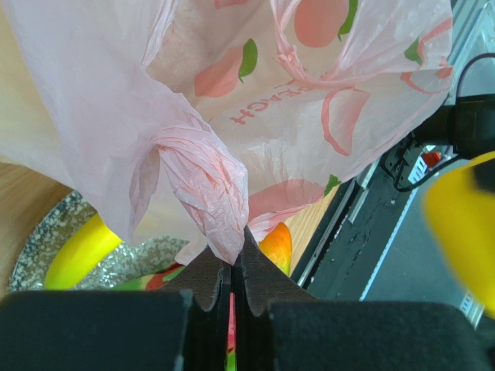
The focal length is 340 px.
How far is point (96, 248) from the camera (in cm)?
27.9
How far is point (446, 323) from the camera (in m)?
0.032
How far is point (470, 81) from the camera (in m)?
0.627
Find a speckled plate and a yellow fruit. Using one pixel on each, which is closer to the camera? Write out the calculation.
Speckled plate: pixel (130, 262), depth ≈ 33.0 cm
Yellow fruit: pixel (94, 241), depth ≈ 27.8 cm
Compare the depths: 27.8 < 33.0
Answer: yellow fruit
